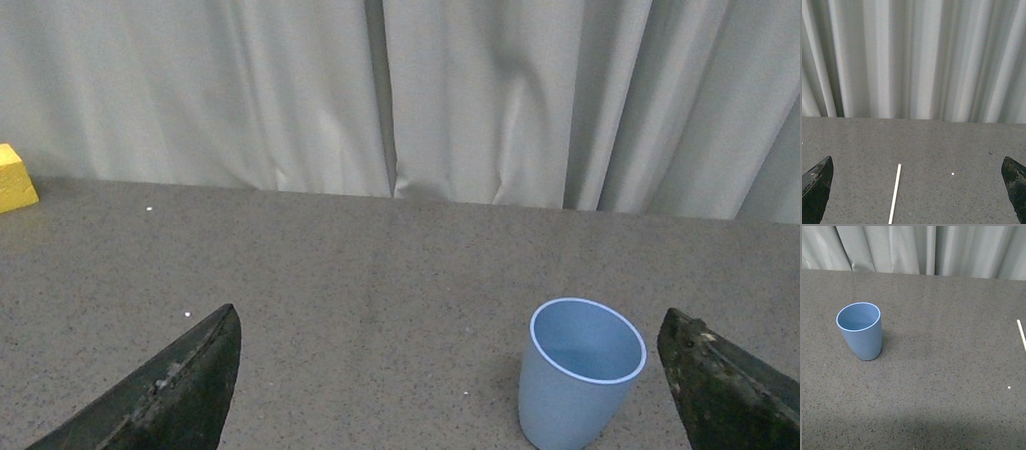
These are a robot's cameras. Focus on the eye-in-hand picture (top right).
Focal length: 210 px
Prompt: how far till the fingertips are even with the chopstick @ x=894, y=198
Report lengths in inches.
Response: 7.9

Prompt: teleop check: sideways distance from claw to the chopstick @ x=894, y=198? Report lengths in inches.
Response: left by 0.5

Prompt: Would the jaws have to travel up or down in the wrist-cam image to be aimed directly at the chopstick @ x=894, y=198?
Response: down

